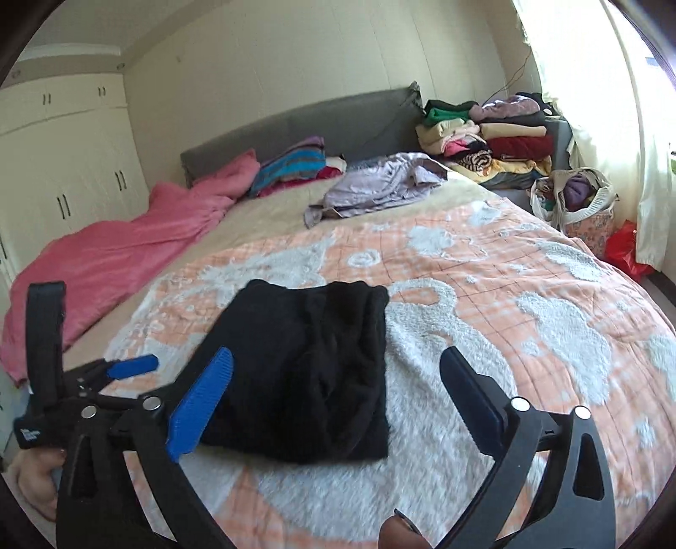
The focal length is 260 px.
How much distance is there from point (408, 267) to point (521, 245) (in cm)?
21.8

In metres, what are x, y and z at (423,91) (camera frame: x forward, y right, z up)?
(1.741, 0.759, 1.625)

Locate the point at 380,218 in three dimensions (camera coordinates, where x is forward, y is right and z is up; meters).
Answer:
(0.688, 0.119, 0.159)

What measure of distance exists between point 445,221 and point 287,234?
17.60 inches

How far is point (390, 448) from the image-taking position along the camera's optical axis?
167mm

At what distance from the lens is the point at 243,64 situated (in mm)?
1697

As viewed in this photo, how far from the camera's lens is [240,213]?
4.445 ft

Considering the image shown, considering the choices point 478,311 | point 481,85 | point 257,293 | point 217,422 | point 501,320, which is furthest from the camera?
point 481,85

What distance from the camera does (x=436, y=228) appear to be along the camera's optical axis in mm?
522

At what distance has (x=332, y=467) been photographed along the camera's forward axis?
163 mm

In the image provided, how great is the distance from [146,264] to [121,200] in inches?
80.55

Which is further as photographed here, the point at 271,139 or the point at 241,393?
the point at 271,139

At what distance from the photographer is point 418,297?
0.34 m

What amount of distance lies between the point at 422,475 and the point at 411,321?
0.19 metres

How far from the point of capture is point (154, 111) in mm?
1851

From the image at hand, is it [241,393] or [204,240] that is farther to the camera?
[204,240]

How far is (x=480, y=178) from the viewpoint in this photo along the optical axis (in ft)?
4.21
